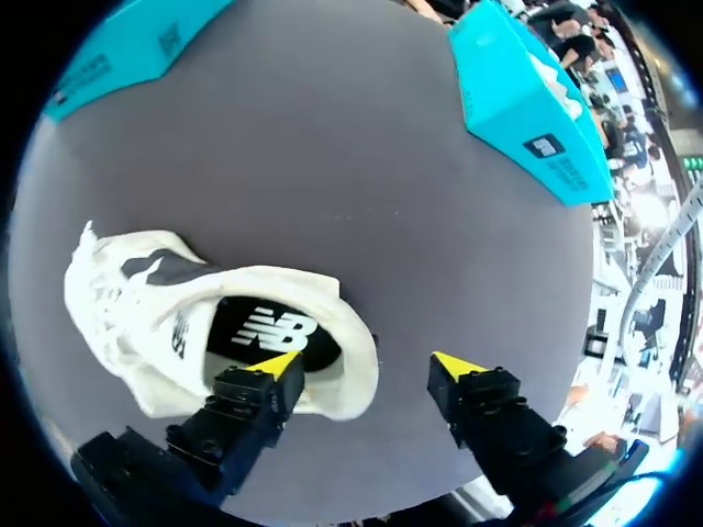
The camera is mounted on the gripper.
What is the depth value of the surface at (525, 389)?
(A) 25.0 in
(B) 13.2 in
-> B
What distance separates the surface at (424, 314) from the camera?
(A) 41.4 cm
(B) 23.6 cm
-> B
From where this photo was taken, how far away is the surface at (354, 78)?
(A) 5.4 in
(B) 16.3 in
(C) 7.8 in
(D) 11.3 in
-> C
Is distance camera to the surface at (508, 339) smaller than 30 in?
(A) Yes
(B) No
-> A
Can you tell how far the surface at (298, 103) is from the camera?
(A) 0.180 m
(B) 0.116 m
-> A
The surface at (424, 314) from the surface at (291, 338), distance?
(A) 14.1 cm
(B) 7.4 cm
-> A
